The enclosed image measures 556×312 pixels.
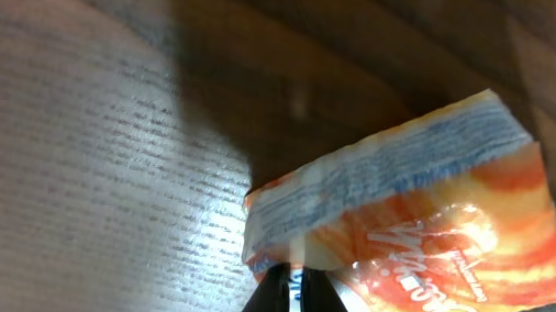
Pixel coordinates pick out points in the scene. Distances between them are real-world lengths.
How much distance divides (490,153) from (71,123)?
103 millimetres

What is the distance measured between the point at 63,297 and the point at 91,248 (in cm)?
2.4

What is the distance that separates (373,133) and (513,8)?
4.8cm

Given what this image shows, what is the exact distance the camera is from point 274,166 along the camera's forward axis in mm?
106

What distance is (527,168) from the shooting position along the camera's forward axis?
7.0 cm

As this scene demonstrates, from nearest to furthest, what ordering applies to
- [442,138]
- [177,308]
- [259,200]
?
[442,138] → [259,200] → [177,308]

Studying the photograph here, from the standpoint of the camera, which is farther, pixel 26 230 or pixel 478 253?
pixel 26 230

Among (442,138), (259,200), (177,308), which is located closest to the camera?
(442,138)

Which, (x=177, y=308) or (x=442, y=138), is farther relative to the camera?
(x=177, y=308)

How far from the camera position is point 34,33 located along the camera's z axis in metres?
0.088

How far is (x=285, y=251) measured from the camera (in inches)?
3.31

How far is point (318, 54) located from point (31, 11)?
0.070 metres

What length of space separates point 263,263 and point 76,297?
78mm

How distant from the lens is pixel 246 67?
94 millimetres

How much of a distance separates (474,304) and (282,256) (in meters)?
0.050

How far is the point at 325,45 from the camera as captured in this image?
92mm

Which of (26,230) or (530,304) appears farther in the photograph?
(26,230)

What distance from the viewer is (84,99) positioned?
0.095 meters

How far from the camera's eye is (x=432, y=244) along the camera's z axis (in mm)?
79

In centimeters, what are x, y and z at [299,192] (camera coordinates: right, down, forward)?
(0.6, 0.9, 9.2)

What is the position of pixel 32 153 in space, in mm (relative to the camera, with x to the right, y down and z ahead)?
(-68, -1, 101)

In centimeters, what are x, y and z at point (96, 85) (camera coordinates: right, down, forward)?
(-4.7, -1.8, 9.4)

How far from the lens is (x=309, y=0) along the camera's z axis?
87mm
